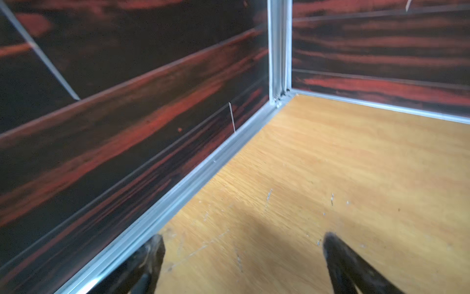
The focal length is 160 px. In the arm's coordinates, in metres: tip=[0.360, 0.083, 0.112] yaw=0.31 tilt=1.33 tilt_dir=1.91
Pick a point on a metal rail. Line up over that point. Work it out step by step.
Metal rail: pixel (178, 193)
Spot straight below the gripper: (253, 290)
Offset right in the picture ≈ -0.130 m
Offset up in the picture ≈ 0.137 m
Picture right, in the arm's axes = (cos(yaw), sin(yaw)) = (cos(0.31), sin(0.31)) = (0.952, 0.305)
Picture up, in the arm's axes = (-sin(yaw), cos(yaw)) = (-0.305, 0.952)
Move = offset right × picture right + offset up × picture up = -0.130 × (0.952, 0.305) + 0.137 × (-0.305, 0.952) = (-0.166, 0.091) m
Target = tip + move = (0.360, 0.083) + (-0.166, 0.091) = (0.194, 0.174) m
Distance to move = √((-0.166)² + 0.091²) = 0.189 m
Lined up before the move (within 0.02 m)? 0.189 ≥ 0.02, so no
